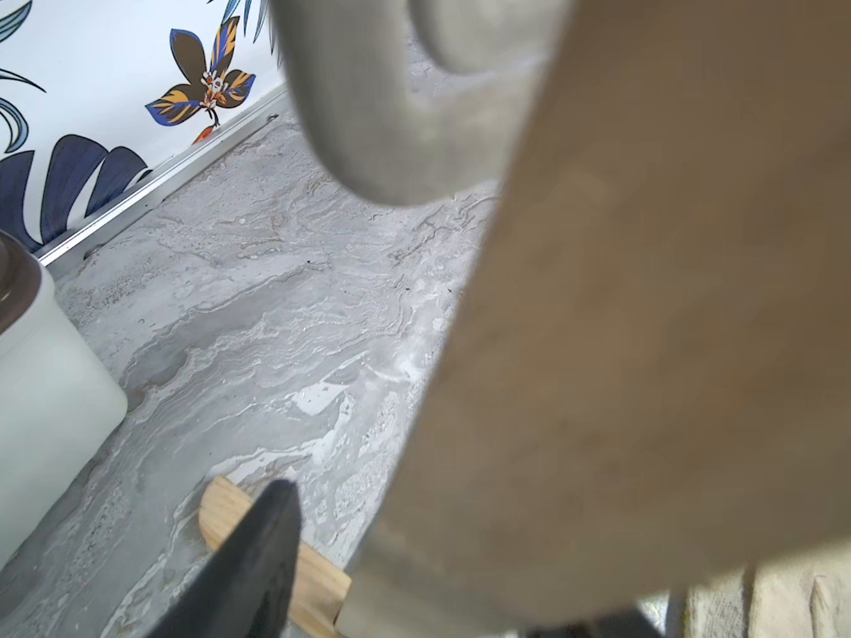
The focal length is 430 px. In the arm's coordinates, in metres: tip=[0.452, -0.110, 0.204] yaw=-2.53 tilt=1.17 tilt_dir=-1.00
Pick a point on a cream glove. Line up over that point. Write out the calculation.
Cream glove: at (835, 599)
Spot straight below the gripper: (376, 587)
Offset right in the picture ≈ 0.274 m
Offset up in the picture ≈ -0.005 m
Picture right, in the arm's axes = (cos(yaw), sin(yaw)) = (cos(-2.53), sin(-2.53)) = (-0.819, -0.574)
Picture up, in the arm's axes = (-sin(yaw), cos(yaw)) = (0.574, -0.819)
Move = offset right * picture right + offset up * picture up = 0.274 * (-0.819, -0.574) + (-0.005) * (0.574, -0.819) = (-0.227, -0.153) m
Target = tip + move = (0.452, -0.110) + (-0.227, -0.153) = (0.225, -0.263) m
Distance to move = sqrt((-0.227)^2 + (-0.153)^2) = 0.274 m
Lined up already (within 0.02 m)? 0.274 >= 0.02, so no
